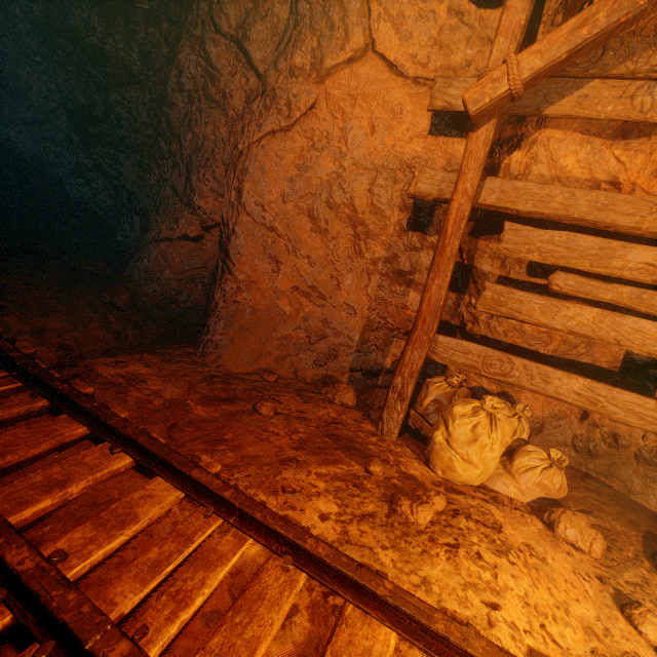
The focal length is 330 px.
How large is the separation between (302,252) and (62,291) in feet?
9.18

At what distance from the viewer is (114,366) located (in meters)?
3.06

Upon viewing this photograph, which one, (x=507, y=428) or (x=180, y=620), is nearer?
(x=180, y=620)

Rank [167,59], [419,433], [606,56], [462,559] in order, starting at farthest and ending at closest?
1. [167,59]
2. [419,433]
3. [606,56]
4. [462,559]

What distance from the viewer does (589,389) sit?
8.30 feet

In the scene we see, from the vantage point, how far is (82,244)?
4.82 metres

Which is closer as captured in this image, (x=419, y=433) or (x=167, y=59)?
(x=419, y=433)

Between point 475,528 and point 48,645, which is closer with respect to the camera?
point 48,645

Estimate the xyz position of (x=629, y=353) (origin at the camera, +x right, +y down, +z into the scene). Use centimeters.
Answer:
(266, 22, 290)

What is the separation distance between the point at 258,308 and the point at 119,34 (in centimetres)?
437

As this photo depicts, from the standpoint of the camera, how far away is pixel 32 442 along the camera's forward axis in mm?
1842

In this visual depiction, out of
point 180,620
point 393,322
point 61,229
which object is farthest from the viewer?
point 61,229

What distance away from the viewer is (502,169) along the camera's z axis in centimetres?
283

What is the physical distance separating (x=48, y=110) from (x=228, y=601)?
26.3 feet

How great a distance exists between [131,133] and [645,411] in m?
6.86

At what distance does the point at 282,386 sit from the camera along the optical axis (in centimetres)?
353

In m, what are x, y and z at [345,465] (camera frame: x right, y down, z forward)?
(0.12, 0.98, 2.34)

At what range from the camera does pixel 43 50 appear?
18.0 feet

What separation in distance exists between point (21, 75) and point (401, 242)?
7580 millimetres

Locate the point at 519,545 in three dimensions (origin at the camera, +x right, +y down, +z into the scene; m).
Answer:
(1.21, 1.37, 2.08)

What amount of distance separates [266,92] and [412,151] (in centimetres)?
177

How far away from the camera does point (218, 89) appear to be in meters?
3.91

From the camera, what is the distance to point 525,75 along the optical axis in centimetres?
218
